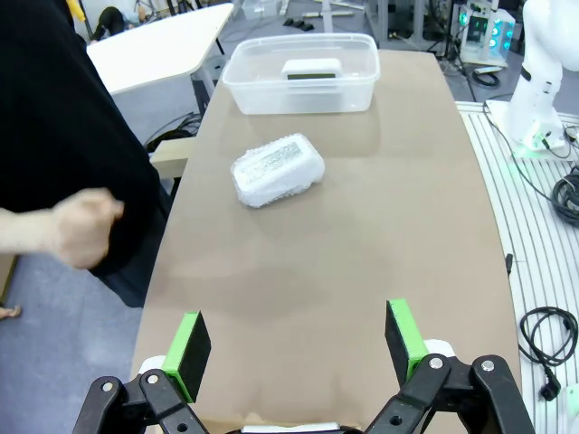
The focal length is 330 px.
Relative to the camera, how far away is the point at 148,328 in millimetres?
481

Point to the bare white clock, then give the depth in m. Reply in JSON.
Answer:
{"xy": [311, 68], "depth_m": 0.676}

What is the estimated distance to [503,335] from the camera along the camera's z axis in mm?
400

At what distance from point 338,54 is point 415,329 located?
2.522ft

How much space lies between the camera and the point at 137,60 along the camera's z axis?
1.03 metres

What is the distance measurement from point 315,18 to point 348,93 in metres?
2.98

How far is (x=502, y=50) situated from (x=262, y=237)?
292.3 cm

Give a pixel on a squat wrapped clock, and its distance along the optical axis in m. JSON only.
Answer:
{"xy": [276, 169], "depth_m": 0.539}

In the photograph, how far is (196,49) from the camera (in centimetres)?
97.8

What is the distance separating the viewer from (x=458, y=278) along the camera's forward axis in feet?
1.52

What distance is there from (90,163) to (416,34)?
8.208 ft

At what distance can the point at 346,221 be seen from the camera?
54.2cm

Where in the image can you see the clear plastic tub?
(258,95)

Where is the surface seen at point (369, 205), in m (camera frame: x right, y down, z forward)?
(0.132, -0.029, 0.552)

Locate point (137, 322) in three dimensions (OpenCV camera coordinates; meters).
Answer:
(-0.775, 0.502, 1.477)

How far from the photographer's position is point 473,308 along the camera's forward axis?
432 millimetres

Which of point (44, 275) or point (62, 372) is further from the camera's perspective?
point (44, 275)

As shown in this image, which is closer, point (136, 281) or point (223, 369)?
point (223, 369)

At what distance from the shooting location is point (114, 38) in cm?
127.8
